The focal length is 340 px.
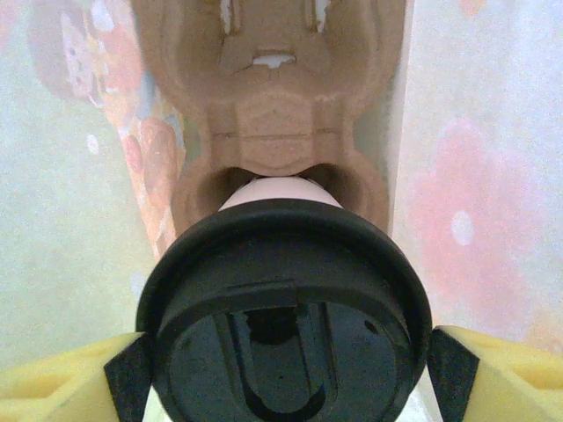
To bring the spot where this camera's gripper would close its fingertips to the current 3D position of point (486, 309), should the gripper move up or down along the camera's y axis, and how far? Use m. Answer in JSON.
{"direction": "down", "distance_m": 0.036}

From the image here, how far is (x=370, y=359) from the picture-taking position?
0.086m

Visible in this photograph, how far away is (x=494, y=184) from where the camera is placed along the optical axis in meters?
0.209

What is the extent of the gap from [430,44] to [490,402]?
0.169 meters

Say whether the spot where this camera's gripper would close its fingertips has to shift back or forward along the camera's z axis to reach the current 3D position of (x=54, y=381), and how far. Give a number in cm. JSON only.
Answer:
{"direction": "back", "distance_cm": 2.3}

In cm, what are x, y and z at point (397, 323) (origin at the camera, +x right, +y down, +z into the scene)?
(2.7, 2.7, 8.2)

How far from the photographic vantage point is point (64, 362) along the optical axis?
0.239ft

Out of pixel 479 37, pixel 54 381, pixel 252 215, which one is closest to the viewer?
pixel 54 381

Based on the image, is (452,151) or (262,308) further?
(452,151)

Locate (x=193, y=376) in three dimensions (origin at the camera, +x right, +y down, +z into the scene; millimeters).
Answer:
(-23, 42, 87)

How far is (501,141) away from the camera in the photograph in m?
0.199

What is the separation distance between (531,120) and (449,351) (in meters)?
0.173

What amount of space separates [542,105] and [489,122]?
2.9 cm

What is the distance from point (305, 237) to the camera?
9.3cm

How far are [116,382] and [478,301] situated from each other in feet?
0.816

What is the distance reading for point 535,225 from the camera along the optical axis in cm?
22.2

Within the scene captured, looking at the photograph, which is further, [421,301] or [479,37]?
[479,37]

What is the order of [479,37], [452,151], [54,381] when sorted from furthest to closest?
1. [452,151]
2. [479,37]
3. [54,381]

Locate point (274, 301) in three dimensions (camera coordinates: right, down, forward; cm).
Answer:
(-0.2, 2.0, 7.7)

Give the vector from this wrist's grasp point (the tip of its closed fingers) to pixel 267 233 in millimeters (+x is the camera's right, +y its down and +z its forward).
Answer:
(-6, -30, 1)

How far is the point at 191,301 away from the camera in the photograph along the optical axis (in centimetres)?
8.1

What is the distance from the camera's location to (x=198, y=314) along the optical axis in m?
0.080

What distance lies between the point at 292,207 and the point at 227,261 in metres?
0.022

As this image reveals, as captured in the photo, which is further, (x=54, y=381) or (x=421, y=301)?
(x=421, y=301)

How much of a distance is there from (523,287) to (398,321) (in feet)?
0.711

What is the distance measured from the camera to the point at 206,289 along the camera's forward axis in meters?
0.082

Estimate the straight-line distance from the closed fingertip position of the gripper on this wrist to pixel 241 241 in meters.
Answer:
0.031
